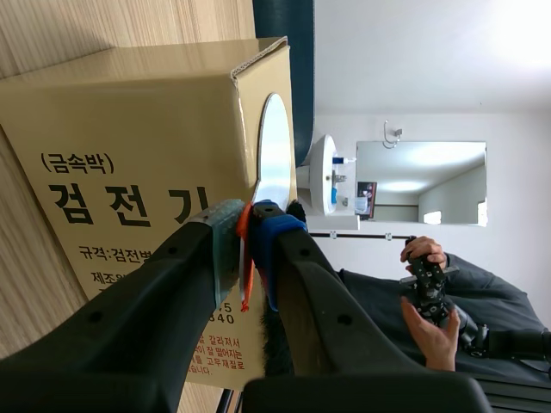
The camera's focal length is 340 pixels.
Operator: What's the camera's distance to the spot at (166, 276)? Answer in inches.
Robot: I'd say 3 in.
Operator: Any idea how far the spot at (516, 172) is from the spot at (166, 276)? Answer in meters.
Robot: That's roughly 2.90 m.
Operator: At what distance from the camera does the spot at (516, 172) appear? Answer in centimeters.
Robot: Around 239 cm.
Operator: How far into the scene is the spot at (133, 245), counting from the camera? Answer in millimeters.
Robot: 151 mm from the camera.
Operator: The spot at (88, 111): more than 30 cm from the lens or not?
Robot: nope
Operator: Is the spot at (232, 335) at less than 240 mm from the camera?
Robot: yep
